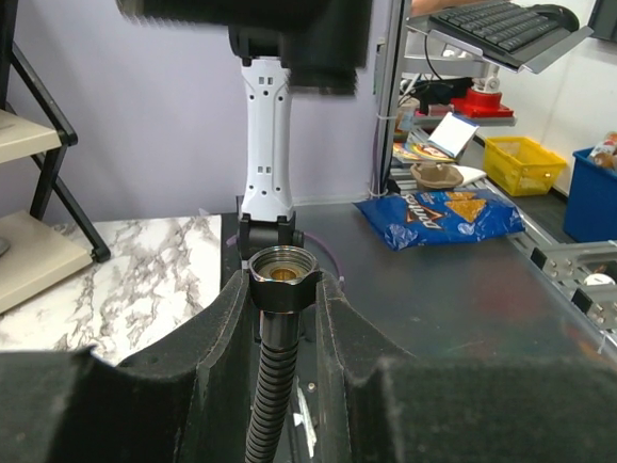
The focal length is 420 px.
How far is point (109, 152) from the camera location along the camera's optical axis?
796 mm

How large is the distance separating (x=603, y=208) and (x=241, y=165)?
199.9 centimetres

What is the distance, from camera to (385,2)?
72.7 cm

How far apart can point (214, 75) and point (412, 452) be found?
31.56 inches

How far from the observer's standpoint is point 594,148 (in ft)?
6.91

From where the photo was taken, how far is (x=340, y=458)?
0.06 metres

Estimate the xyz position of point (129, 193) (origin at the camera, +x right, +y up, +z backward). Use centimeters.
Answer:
(-36.5, 7.7, -84.4)

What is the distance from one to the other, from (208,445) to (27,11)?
2.699ft

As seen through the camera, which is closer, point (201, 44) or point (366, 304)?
point (366, 304)

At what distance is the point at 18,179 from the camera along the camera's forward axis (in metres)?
0.77

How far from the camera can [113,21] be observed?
2.242 ft

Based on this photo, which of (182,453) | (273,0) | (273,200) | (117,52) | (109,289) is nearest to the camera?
(182,453)

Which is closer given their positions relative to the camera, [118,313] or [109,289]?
[118,313]

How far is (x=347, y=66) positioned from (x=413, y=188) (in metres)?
0.85

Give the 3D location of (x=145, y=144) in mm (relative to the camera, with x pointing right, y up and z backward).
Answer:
(-315, 168, -800)

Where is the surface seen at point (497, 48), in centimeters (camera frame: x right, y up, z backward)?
(24.8, 24.0, -54.5)

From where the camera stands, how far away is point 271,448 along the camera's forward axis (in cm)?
16.0

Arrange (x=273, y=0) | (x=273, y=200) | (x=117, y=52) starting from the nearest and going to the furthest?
(x=273, y=0) → (x=273, y=200) → (x=117, y=52)

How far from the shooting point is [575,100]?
244.1 centimetres

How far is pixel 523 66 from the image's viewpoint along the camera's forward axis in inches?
21.02

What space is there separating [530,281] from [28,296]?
78.6 cm

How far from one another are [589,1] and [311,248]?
2369 mm

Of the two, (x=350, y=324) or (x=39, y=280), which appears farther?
(x=39, y=280)
